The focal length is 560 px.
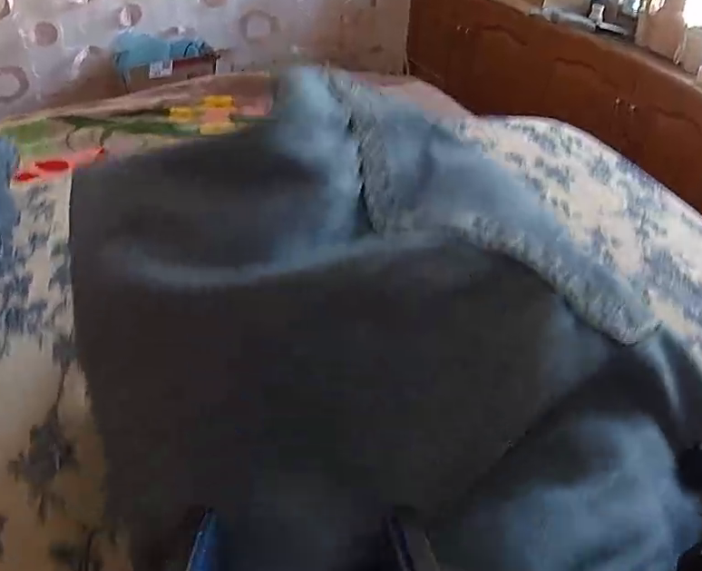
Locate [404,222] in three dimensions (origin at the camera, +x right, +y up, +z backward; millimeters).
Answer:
(14, 17, -148)

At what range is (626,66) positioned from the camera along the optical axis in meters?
1.340

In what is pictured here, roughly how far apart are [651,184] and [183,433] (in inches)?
18.67

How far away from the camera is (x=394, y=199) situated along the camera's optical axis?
6.05 inches

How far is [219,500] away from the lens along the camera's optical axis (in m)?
0.105

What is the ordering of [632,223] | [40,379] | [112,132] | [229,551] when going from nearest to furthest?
[229,551] → [40,379] → [632,223] → [112,132]

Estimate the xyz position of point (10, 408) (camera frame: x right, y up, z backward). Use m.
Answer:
(-0.137, -0.045, -0.191)

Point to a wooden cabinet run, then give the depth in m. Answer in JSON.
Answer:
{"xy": [626, 93], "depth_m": 1.368}

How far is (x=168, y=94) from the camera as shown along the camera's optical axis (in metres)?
1.227

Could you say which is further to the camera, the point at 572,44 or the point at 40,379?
the point at 572,44

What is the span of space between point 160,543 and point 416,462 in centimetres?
5.6

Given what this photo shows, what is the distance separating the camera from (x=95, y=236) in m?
0.146

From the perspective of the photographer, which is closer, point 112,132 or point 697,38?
point 112,132

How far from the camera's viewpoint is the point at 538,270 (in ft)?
0.449

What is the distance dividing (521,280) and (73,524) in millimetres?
158

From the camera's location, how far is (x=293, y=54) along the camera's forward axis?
79.07 inches

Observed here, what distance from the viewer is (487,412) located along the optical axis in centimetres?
11.8

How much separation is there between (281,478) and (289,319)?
0.034 metres
